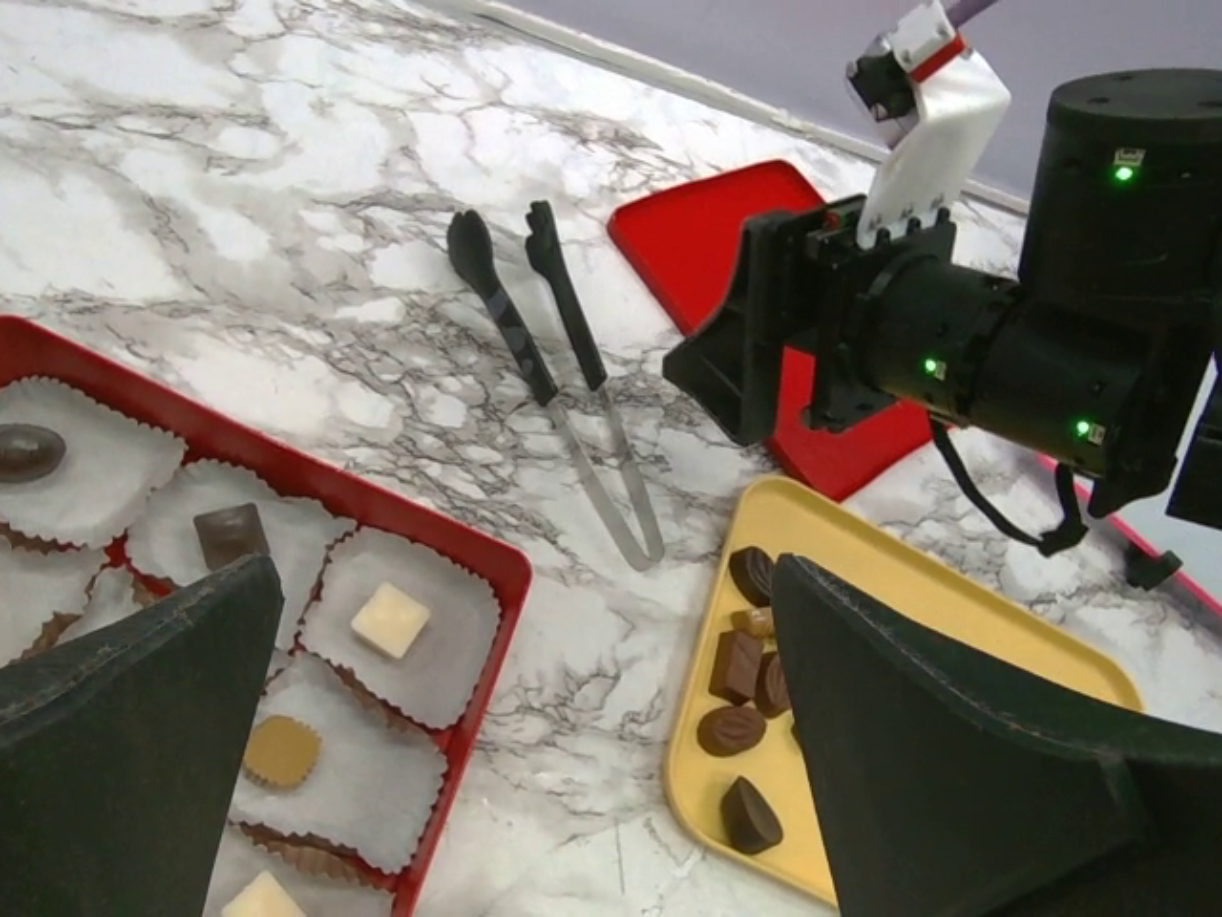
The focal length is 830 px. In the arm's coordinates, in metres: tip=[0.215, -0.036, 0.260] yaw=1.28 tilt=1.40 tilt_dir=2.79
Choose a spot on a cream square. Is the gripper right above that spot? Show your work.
Cream square: at (390, 621)
Going straight down, the gripper lands at: (345, 783)
Offset right in the image ≈ 0.011 m
Offset up in the image ≈ 0.069 m
Image right, in the arm's axes = (cos(yaw), sin(yaw)) = (cos(1.28), sin(1.28)) = (0.287, 0.958)
Image up, in the arm's axes = (-sin(yaw), cos(yaw)) = (-0.958, 0.287)
Move = offset right × image right + offset up × image up = 0.011 × (0.287, 0.958) + 0.069 × (-0.958, 0.287) = (-0.063, 0.030) m
Goal = tip + move = (0.215, -0.036) + (-0.063, 0.030) = (0.152, -0.006) m
Length of the move = √((-0.063)² + 0.030²) = 0.070 m
Lined up (within 0.02 m)? 0.070 ≥ 0.02, so no
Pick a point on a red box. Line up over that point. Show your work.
Red box: at (6, 352)
Going straight down, the gripper lands at: (345, 783)
Offset right in the image ≈ -0.165 m
Offset up in the image ≈ 0.157 m
Image right, in the arm's axes = (cos(yaw), sin(yaw)) = (cos(1.28), sin(1.28)) = (0.287, 0.958)
Image up, in the arm's axes = (-sin(yaw), cos(yaw)) = (-0.958, 0.287)
Move = offset right × image right + offset up × image up = -0.165 × (0.287, 0.958) + 0.157 × (-0.958, 0.287) = (-0.198, -0.113) m
Goal = tip + move = (0.215, -0.036) + (-0.198, -0.113) = (0.017, -0.149) m
Length of the move = √((-0.198)² + (-0.113)²) = 0.228 m
Lined up to begin with (within 0.02 m)? 0.228 ≥ 0.02, so no
